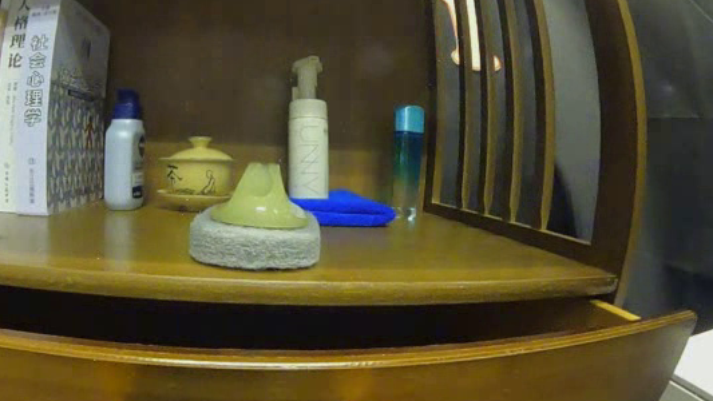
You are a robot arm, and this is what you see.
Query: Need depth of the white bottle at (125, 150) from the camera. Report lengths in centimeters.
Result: 37.7 cm
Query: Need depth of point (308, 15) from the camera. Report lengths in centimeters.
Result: 53.2 cm
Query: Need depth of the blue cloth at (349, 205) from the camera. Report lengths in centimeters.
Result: 39.7 cm
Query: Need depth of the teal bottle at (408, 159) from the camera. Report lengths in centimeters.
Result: 48.7 cm
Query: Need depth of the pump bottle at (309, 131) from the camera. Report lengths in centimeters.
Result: 45.7 cm
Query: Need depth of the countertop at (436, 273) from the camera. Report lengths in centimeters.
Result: 24.4 cm
